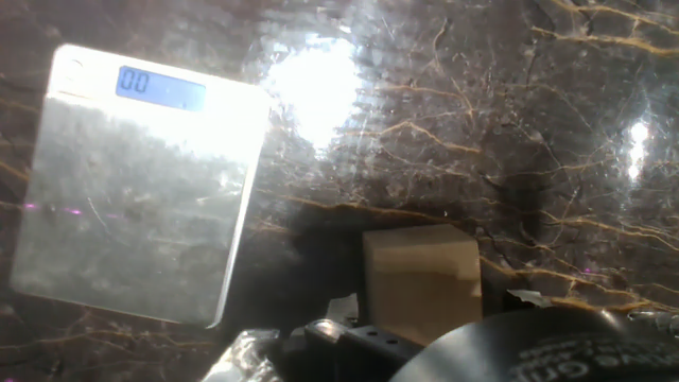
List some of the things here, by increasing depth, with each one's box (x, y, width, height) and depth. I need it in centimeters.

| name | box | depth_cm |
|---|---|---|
| brown cardboard box | [364, 225, 118, 120] | 21.4 |
| silver digital kitchen scale | [11, 46, 260, 281] | 24.0 |

